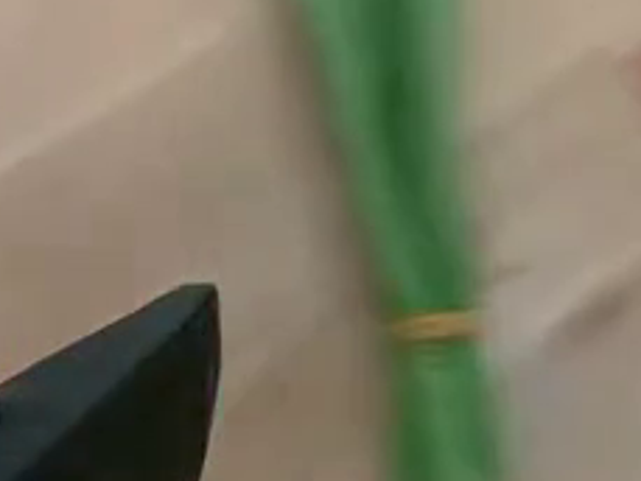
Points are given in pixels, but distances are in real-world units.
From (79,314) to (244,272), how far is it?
0.107 feet

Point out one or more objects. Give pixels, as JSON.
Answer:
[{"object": "yellow band", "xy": [432, 328]}]

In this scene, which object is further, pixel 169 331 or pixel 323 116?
pixel 323 116

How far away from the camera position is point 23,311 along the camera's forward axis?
18.1 centimetres

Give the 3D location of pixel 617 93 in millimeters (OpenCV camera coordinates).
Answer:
(71, -35, 209)

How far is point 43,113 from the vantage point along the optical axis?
0.19m

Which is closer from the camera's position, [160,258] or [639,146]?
[160,258]

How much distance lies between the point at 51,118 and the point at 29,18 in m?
0.02

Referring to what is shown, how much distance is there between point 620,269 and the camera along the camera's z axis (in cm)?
20.3

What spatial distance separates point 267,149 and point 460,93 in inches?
1.80

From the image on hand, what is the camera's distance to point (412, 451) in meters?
0.19

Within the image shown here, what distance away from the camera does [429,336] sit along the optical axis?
0.619 ft

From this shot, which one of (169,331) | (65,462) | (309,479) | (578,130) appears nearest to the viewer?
(65,462)

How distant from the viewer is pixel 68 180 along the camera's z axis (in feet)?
0.61

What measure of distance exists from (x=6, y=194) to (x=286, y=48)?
6.4 cm

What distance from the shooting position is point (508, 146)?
202 mm

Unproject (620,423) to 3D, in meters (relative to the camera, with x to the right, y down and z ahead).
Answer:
(0.066, 0.040, 0.198)

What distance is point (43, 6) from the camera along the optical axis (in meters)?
0.19
